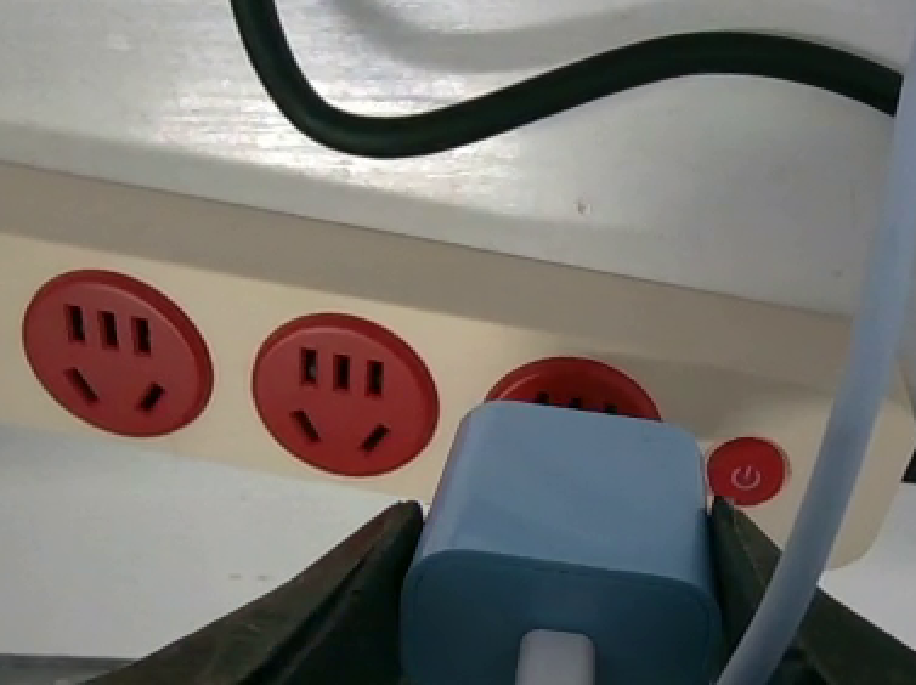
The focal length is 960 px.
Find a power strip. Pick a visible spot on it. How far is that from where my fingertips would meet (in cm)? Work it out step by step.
Where the fingertips would meet: pixel (563, 531), depth ≈ 14.9 cm
Power strip: pixel (419, 326), depth ≈ 18.0 cm
Ahead = object depth − fingertip depth = 18.0 − 14.9 = 3.1 cm
Right of the fingertips ≈ -2.8 cm
Down from the fingertips ≈ -3.5 cm
Total distance = √(ahead² + right² + down²) = √(3.1² + (-2.8)² + (-3.5)²) = 5.4 cm
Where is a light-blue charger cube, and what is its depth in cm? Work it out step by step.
Position in the image: (569, 513)
Edges: (422, 544), (713, 583)
Apparent size = √((713 − 422)² + (583 − 544)²) = 294 px
True size ≈ 3.8 cm
Depth = focal length × true size / apparent size = 960 × 3.8 / 294 = 12.4 cm
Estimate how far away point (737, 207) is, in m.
0.193
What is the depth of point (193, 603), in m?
0.264
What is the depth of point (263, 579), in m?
0.257
